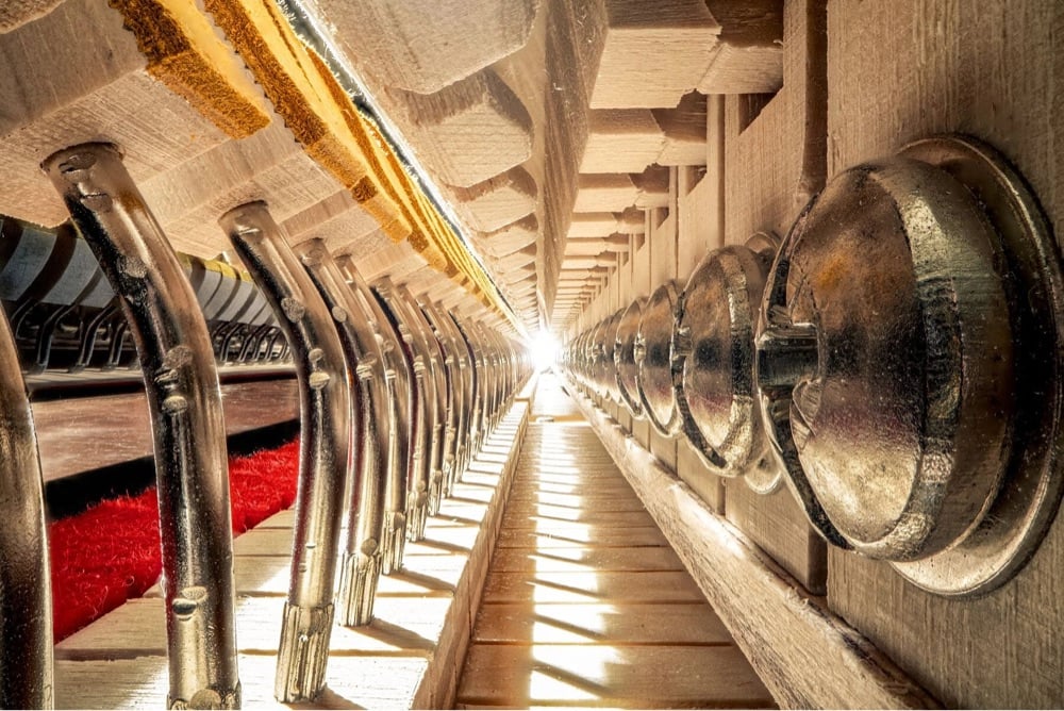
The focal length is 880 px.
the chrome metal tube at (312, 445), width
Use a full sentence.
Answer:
The chrome metal tube at (312, 445) measures 0.3 cm across.
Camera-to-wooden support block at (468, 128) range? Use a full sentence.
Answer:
The camera sees the wooden support block at (468, 128) at a depth of 6.0 cm.
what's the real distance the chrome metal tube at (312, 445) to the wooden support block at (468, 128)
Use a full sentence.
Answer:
The distance from the chrome metal tube at (312, 445) to the wooden support block at (468, 128) is 2.4 cm.
